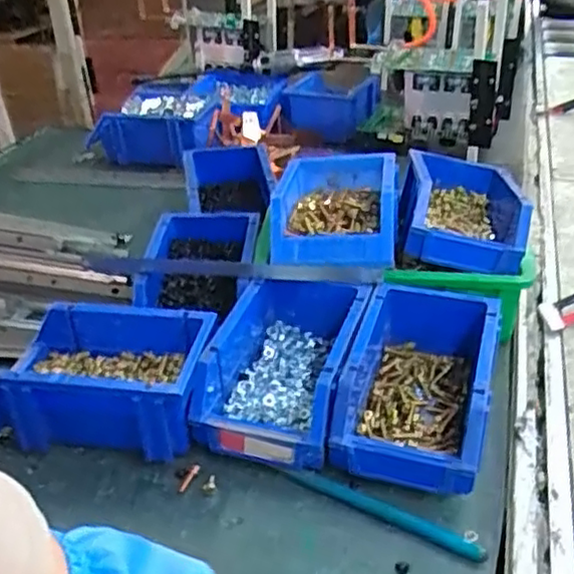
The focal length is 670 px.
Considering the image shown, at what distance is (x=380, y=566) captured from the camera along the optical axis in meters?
0.409

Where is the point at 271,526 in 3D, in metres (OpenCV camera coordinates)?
(-0.010, 0.158, 0.436)

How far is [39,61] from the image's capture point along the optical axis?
72.98 inches

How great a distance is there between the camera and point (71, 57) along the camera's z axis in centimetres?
191.6

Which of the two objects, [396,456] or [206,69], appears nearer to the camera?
[396,456]

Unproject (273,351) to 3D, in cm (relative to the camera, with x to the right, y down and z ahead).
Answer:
(-1.2, 5.6, 57.4)

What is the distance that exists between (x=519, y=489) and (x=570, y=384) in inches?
5.31

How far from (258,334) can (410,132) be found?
55.6 centimetres

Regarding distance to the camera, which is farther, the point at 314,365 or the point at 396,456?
the point at 314,365

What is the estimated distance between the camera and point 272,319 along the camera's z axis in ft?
1.939

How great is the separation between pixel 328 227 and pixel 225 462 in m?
0.234

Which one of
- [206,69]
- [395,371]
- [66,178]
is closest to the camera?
[395,371]

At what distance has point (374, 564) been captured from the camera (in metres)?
0.410

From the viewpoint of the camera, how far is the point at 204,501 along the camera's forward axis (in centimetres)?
45.9

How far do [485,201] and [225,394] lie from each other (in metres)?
0.343

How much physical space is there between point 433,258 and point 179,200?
0.433 metres

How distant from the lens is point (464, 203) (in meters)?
0.674

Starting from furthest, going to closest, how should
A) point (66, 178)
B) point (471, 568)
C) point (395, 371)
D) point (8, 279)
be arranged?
point (66, 178), point (8, 279), point (395, 371), point (471, 568)

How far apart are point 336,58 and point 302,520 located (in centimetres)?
85.9

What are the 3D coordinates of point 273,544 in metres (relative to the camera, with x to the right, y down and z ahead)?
(-0.009, 0.165, 0.424)

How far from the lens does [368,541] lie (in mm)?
426

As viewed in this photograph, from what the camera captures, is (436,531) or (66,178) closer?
(436,531)

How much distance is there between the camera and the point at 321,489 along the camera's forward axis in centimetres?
46.1
